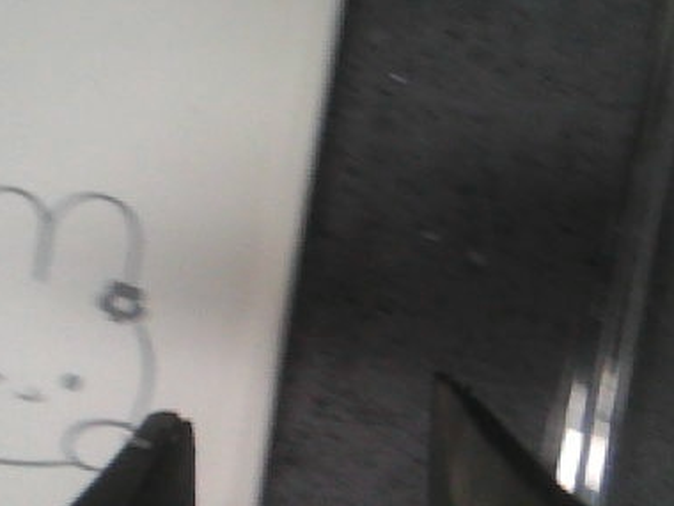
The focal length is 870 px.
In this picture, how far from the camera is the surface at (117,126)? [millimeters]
216 mm from the camera.
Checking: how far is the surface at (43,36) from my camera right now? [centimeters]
It's about 21.2 cm away.
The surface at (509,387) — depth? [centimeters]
23.5 cm.
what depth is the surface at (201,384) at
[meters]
I'd estimate 0.224 m.
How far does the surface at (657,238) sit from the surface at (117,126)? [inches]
Around 5.6 in, point to point.
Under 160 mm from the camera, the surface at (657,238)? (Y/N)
N
